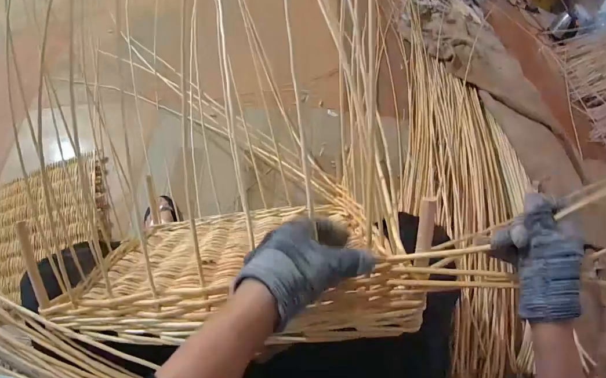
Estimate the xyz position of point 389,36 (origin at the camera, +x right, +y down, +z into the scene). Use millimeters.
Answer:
(325, -598, 1268)

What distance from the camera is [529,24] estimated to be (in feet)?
5.04

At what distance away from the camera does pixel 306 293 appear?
0.26 m

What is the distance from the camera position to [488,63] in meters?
1.15

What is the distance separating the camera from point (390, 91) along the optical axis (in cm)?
113.2

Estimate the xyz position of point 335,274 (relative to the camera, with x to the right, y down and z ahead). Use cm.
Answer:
(2.7, 7.0, 28.8)

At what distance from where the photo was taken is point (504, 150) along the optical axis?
0.99 m

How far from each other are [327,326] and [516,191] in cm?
85.4

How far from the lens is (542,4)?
159.9cm

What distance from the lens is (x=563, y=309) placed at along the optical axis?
0.733 feet

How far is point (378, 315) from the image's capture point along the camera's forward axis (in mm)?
336

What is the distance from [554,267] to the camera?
0.23 metres

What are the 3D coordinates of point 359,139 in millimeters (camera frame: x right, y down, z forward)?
(166, -148, 1042)
